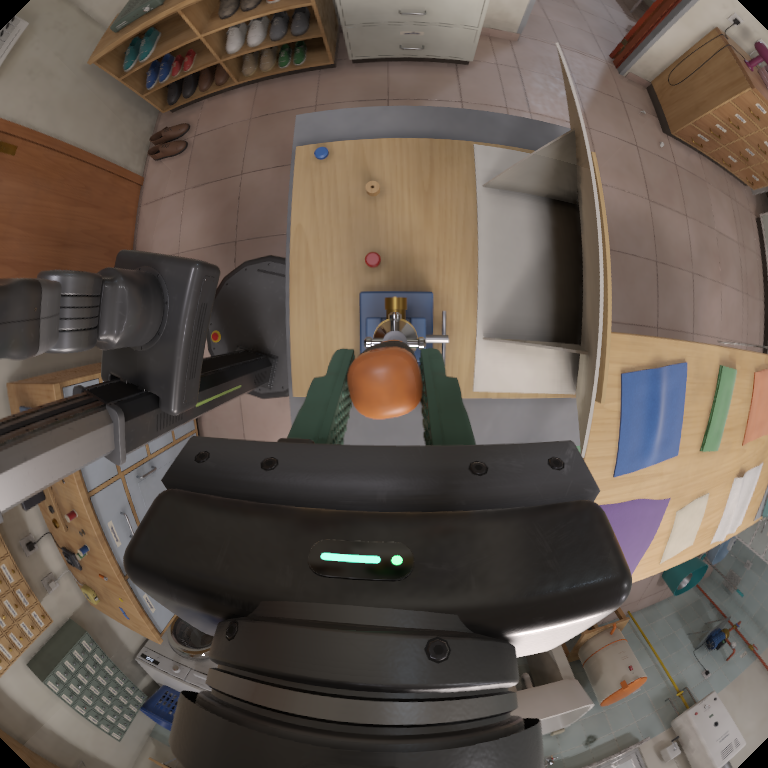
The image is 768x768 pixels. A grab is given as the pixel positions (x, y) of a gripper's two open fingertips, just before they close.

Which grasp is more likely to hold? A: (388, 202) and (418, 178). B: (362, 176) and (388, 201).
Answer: B

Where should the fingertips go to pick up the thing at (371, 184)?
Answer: [[360, 193], [386, 187]]

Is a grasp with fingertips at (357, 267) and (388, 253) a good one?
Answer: Yes

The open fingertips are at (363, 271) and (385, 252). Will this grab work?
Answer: Yes

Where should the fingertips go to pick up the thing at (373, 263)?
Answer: [[358, 266], [387, 253]]

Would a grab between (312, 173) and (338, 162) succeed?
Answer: No

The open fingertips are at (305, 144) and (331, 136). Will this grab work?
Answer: No

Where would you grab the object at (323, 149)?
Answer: [[309, 160], [335, 148]]

